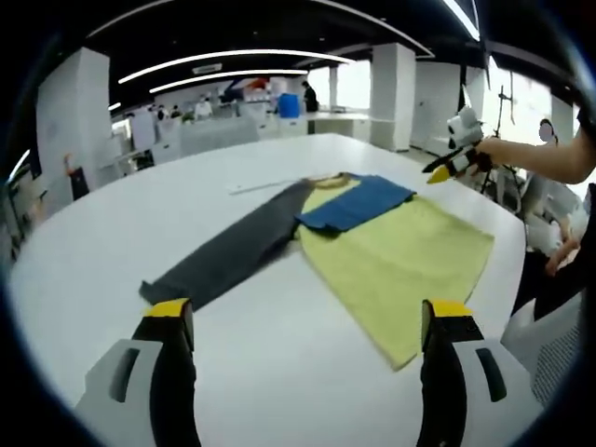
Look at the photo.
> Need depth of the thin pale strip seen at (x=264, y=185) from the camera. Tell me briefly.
49.9 centimetres.
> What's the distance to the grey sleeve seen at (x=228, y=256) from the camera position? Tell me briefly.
28.1 centimetres from the camera.
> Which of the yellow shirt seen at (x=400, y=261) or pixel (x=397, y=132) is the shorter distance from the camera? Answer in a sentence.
I'd say the yellow shirt seen at (x=400, y=261).
